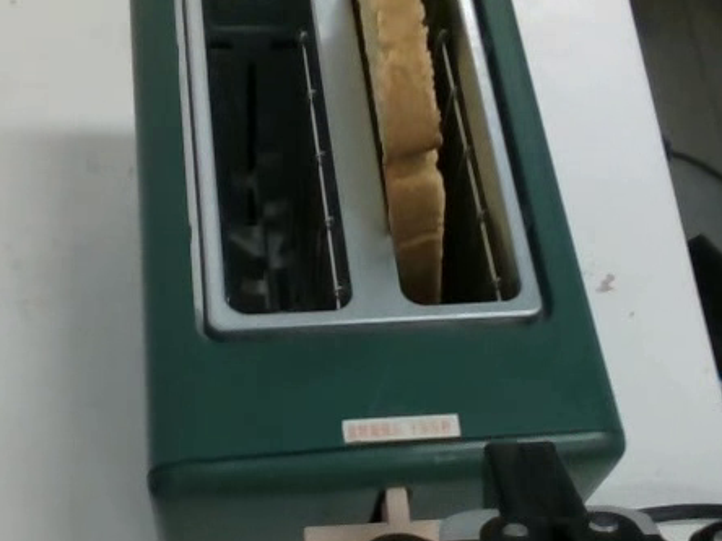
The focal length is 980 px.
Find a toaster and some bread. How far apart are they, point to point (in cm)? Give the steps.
Toaster: at (330, 403), depth: about 25.3 cm
Bread: at (412, 176), depth: about 26.7 cm
Offset across the image: about 6.5 cm
Depth offset = 26.7 - 25.3 = 1.4 cm
Distance = sqrt(offset across the image^2 + depth offset^2) = sqrt(6.5^2 + 1.4^2) = 6.6 cm
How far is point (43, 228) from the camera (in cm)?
45.2
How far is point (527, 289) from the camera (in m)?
0.28
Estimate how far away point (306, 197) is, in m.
0.36
